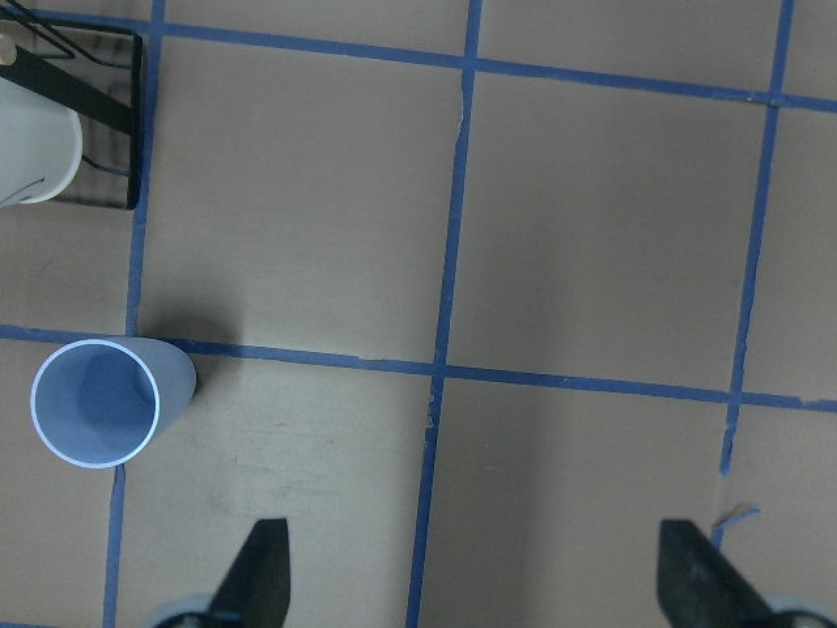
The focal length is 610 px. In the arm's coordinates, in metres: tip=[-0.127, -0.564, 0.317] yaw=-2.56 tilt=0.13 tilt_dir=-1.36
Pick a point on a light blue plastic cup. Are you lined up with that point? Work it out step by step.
Light blue plastic cup: at (106, 393)
Where the gripper would land: (423, 391)
Offset right in the picture ~ -0.234 m
Offset up in the picture ~ 0.009 m
Picture right, in the arm's axes = (cos(yaw), sin(yaw)) = (cos(-2.56), sin(-2.56)) = (-0.836, -0.549)
Picture up, in the arm's axes = (-sin(yaw), cos(yaw)) = (0.549, -0.836)
Move = offset right * picture right + offset up * picture up = -0.234 * (-0.836, -0.549) + 0.009 * (0.549, -0.836) = (0.201, 0.121) m
Target = tip + move = (-0.127, -0.564) + (0.201, 0.121) = (0.074, -0.443) m
Length of the move = sqrt(0.201**2 + 0.121**2) = 0.235 m
Lined up (within 0.02 m)? 0.235 >= 0.02, so no
